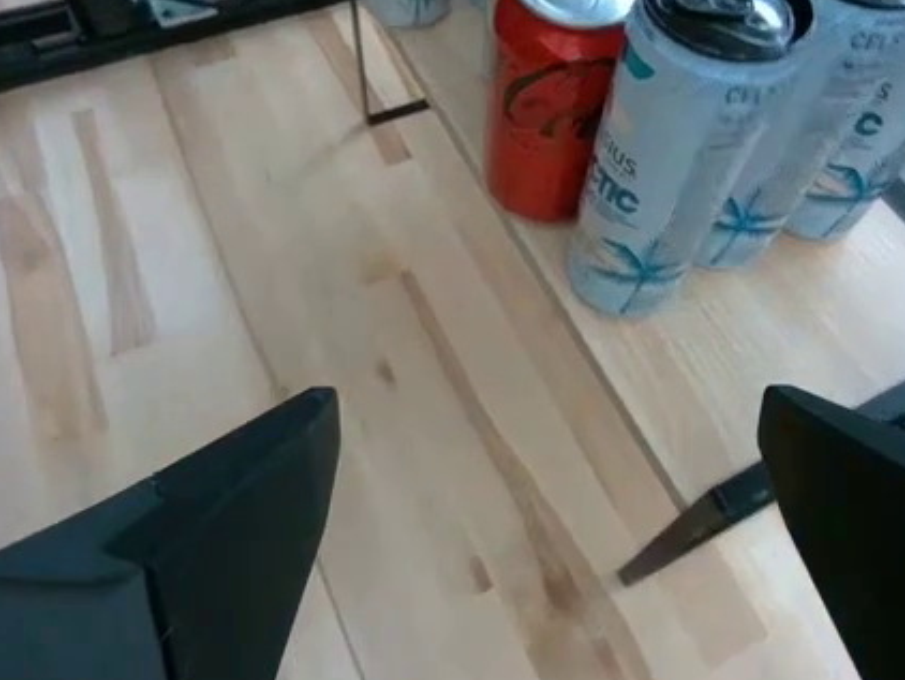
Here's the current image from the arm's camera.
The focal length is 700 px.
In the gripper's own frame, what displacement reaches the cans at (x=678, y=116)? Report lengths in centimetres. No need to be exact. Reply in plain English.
The gripper should go 5 centimeters right, 3 centimeters up and 13 centimeters forward.
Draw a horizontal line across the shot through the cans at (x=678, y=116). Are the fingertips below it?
Yes.
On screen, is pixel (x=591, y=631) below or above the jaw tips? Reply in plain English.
In the picture, pixel (x=591, y=631) is below the jaw tips.
